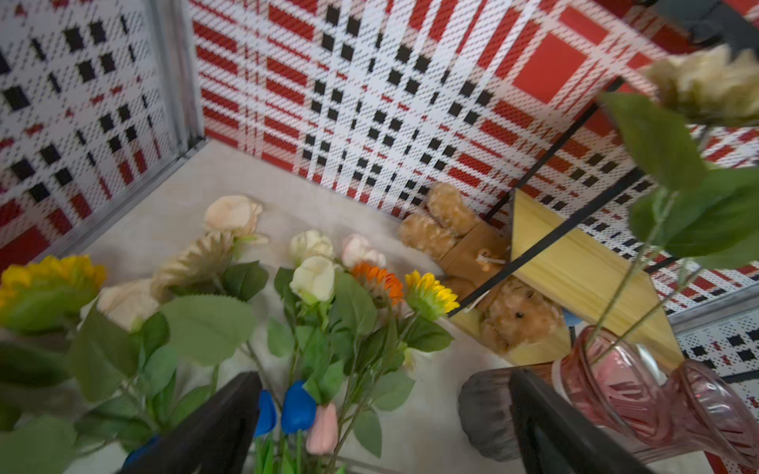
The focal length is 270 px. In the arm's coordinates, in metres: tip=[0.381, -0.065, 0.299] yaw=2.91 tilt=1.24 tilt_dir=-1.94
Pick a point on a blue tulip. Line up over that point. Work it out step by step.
Blue tulip: pixel (299, 412)
Where the gripper would land: (286, 454)
Offset right in the image ≈ 0.003 m
Offset up in the image ≈ 0.032 m
Image right, in the arm's axes = (cos(yaw), sin(yaw)) = (cos(2.91), sin(2.91)) = (-0.973, 0.230)
Image up, in the arm's axes = (-sin(yaw), cos(yaw)) = (-0.230, -0.973)
Move = offset right × image right + offset up × image up = 0.003 × (-0.973, 0.230) + 0.032 × (-0.230, -0.973) = (-0.010, -0.030) m
Goal = tip + move = (0.381, -0.065) + (-0.010, -0.030) = (0.371, -0.095) m
Length of the move = √((-0.010)² + (-0.030)²) = 0.032 m
Lined up before moving (within 0.02 m)? 0.032 ≥ 0.02, so no
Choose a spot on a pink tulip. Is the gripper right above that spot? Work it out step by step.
Pink tulip: pixel (322, 435)
Where the gripper would land: (286, 454)
Offset right in the image ≈ 0.032 m
Offset up in the image ≈ 0.016 m
Image right, in the arm's axes = (cos(yaw), sin(yaw)) = (cos(2.91), sin(2.91)) = (-0.973, 0.230)
Image up, in the arm's axes = (-sin(yaw), cos(yaw)) = (-0.230, -0.973)
Move = offset right × image right + offset up × image up = 0.032 × (-0.973, 0.230) + 0.016 × (-0.230, -0.973) = (-0.035, -0.008) m
Goal = tip + move = (0.381, -0.065) + (-0.035, -0.008) = (0.346, -0.073) m
Length of the move = √((-0.035)² + (-0.008)²) = 0.036 m
Lined up (within 0.02 m)? 0.036 ≥ 0.02, so no
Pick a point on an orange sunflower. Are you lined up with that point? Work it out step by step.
Orange sunflower: pixel (378, 280)
Where the gripper would land: (286, 454)
Offset right in the image ≈ 0.078 m
Offset up in the image ≈ 0.187 m
Image right, in the arm's axes = (cos(yaw), sin(yaw)) = (cos(2.91), sin(2.91)) = (-0.973, 0.230)
Image up, in the arm's axes = (-sin(yaw), cos(yaw)) = (-0.230, -0.973)
Move = offset right × image right + offset up × image up = 0.078 × (-0.973, 0.230) + 0.187 × (-0.230, -0.973) = (-0.119, -0.164) m
Goal = tip + move = (0.381, -0.065) + (-0.119, -0.164) = (0.262, -0.229) m
Length of the move = √((-0.119)² + (-0.164)²) = 0.203 m
Lined up (within 0.02 m)? 0.203 ≥ 0.02, so no
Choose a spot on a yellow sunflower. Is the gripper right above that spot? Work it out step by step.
Yellow sunflower: pixel (431, 298)
Where the gripper would land: (286, 454)
Offset right in the image ≈ 0.156 m
Offset up in the image ≈ 0.170 m
Image right, in the arm's axes = (cos(yaw), sin(yaw)) = (cos(2.91), sin(2.91)) = (-0.973, 0.230)
Image up, in the arm's axes = (-sin(yaw), cos(yaw)) = (-0.230, -0.973)
Move = offset right × image right + offset up × image up = 0.156 × (-0.973, 0.230) + 0.170 × (-0.230, -0.973) = (-0.191, -0.130) m
Goal = tip + move = (0.381, -0.065) + (-0.191, -0.130) = (0.190, -0.195) m
Length of the move = √((-0.191)² + (-0.130)²) = 0.231 m
Lined up (within 0.02 m)? 0.231 ≥ 0.02, so no
